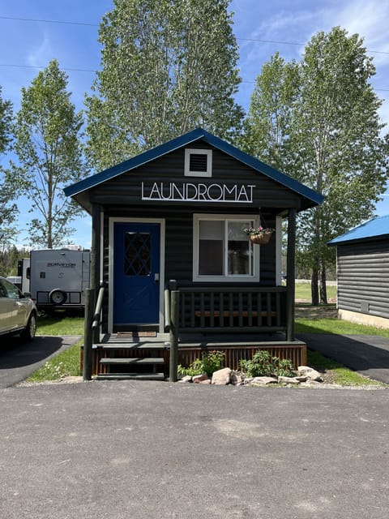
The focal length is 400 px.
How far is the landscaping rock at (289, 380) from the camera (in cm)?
668.0
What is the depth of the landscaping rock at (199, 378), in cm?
651.6
